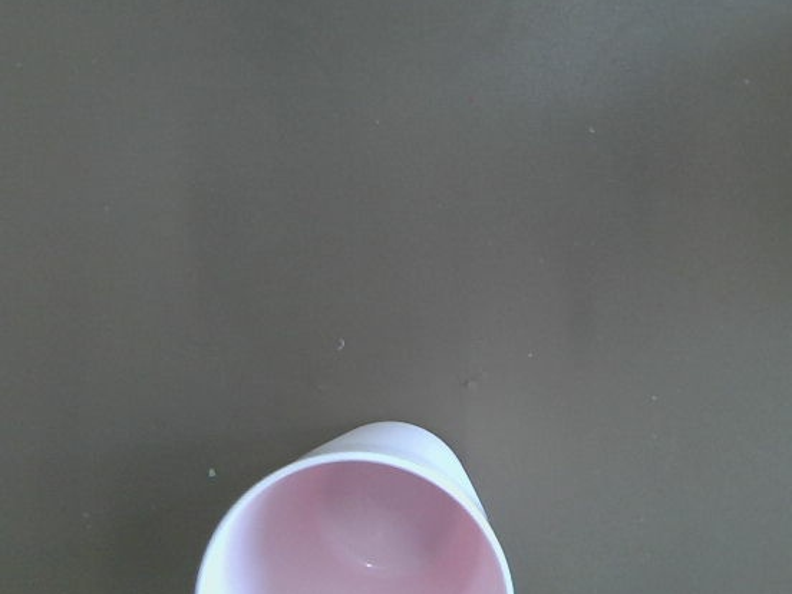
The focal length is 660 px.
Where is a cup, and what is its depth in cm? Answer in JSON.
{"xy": [368, 531], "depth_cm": 24.0}
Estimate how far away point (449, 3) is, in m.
0.241
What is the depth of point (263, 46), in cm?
24.1
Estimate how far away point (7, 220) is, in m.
0.241
